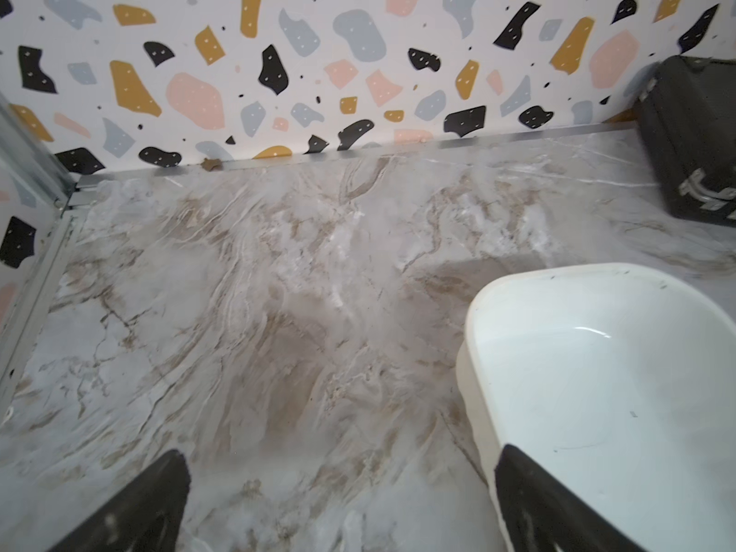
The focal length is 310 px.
**I'd like the distance from the camera to point (570, 111). [millimeters]**
Looks like 457 millimetres.

**I'd like the distance from the camera to point (395, 410). [millimeters]**
Depth: 226 millimetres.

**Report the depth value at point (360, 230). [millimeters]**
320 millimetres, roughly.

**Report the depth value at point (65, 97). [millimeters]**
The depth is 303 millimetres.

**In the actual world, point (174, 233) is how far from point (76, 390)? [millimeters]**
Best guess: 155 millimetres.

**Of point (76, 390) and point (661, 151), which is a longer way from the camera?**
Farther: point (661, 151)

**Find the depth of point (174, 233). [millimeters]**
It's 308 millimetres away.

